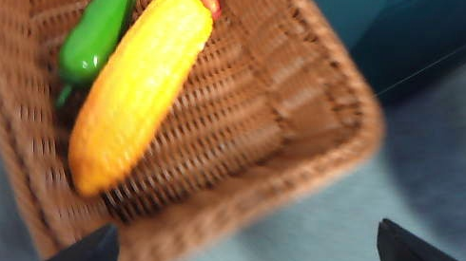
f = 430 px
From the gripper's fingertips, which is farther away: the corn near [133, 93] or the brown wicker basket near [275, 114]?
The brown wicker basket
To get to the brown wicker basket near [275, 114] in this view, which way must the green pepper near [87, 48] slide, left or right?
Right
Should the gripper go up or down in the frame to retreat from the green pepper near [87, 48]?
Down
